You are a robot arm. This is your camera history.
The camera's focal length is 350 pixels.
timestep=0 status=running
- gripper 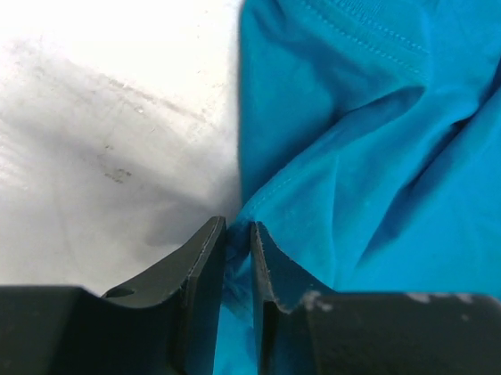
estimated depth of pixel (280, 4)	140 mm.
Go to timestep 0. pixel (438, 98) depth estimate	212 mm.
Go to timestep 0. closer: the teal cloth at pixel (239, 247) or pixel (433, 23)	The teal cloth at pixel (239, 247).
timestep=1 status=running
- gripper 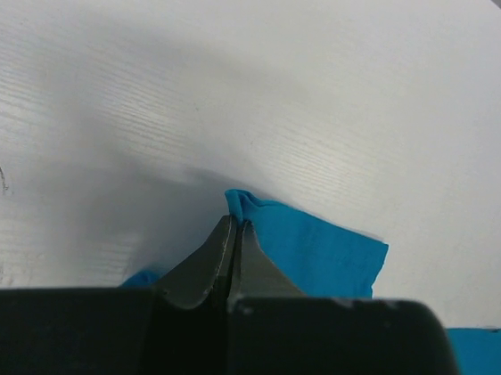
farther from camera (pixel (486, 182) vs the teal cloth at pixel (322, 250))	Pixel (486, 182).
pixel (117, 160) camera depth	161 mm.
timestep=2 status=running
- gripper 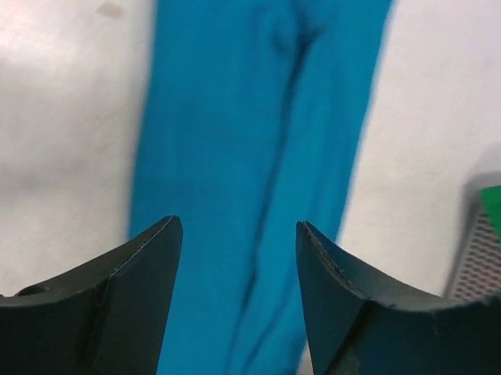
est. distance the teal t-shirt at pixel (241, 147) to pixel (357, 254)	215 mm.
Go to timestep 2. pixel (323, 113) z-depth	307 mm.
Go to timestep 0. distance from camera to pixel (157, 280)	83 mm.
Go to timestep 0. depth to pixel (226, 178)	164 mm.
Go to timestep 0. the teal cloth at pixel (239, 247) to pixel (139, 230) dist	45 mm.
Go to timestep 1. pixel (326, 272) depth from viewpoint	222 mm.
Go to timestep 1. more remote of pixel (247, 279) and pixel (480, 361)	Pixel (480, 361).
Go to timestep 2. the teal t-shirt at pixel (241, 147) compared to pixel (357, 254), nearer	The teal t-shirt at pixel (241, 147).
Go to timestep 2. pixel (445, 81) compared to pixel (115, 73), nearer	Pixel (115, 73).
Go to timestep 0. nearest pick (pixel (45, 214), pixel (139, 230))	Pixel (45, 214).
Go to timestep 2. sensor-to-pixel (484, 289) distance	520 mm.
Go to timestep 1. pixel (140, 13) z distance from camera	151 mm.
